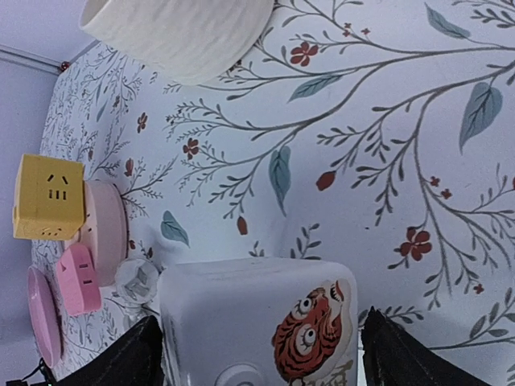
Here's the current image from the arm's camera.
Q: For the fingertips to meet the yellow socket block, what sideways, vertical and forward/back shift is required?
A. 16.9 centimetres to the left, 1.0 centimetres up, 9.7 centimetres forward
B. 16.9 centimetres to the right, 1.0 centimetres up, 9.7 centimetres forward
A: A. 16.9 centimetres to the left, 1.0 centimetres up, 9.7 centimetres forward
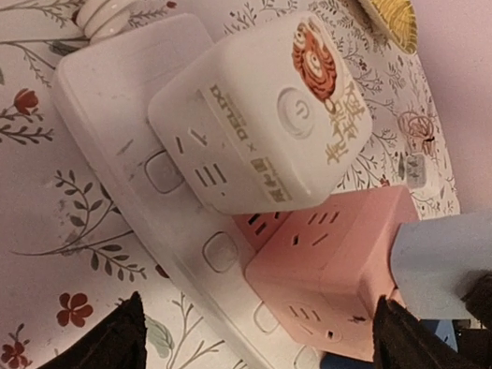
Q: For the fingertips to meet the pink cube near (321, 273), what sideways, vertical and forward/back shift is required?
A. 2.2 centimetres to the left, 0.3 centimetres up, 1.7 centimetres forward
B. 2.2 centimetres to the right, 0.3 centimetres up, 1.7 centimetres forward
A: B. 2.2 centimetres to the right, 0.3 centimetres up, 1.7 centimetres forward
